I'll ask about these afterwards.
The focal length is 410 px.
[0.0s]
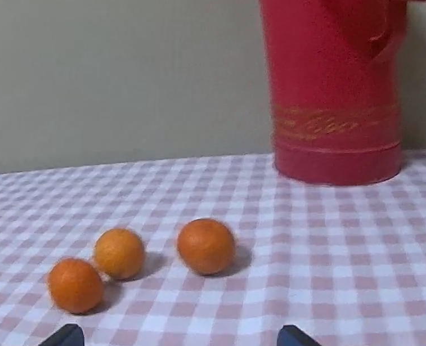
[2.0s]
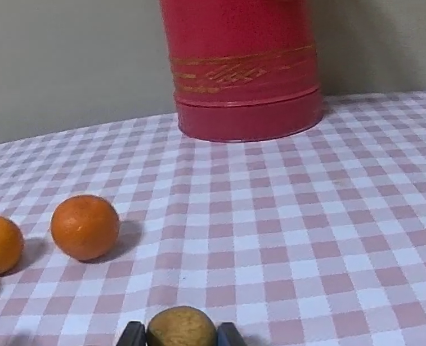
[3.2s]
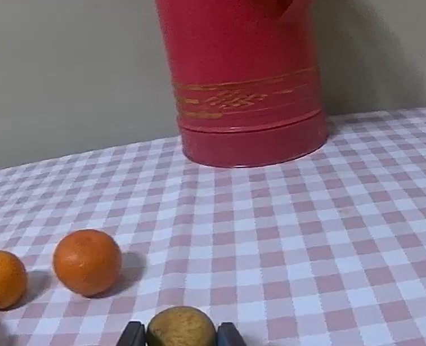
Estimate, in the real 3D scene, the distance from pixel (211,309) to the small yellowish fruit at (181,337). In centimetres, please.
8.8 centimeters
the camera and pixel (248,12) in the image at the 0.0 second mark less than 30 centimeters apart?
no
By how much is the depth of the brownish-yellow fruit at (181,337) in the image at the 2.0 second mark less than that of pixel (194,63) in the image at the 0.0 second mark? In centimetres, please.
43.0 centimeters
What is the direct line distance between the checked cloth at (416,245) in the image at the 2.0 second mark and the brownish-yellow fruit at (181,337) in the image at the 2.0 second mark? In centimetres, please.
15.5 centimeters
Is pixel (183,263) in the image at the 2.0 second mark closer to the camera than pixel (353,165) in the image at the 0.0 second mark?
yes
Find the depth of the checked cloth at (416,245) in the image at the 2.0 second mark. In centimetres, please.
21.8 centimeters
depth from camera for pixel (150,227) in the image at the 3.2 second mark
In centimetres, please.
31.1 centimeters
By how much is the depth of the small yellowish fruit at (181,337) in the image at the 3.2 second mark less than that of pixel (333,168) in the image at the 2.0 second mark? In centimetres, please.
18.8 centimeters
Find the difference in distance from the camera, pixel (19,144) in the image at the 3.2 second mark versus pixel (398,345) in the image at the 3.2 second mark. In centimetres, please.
37.0 centimeters
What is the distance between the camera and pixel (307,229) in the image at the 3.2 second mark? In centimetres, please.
27.5 centimeters
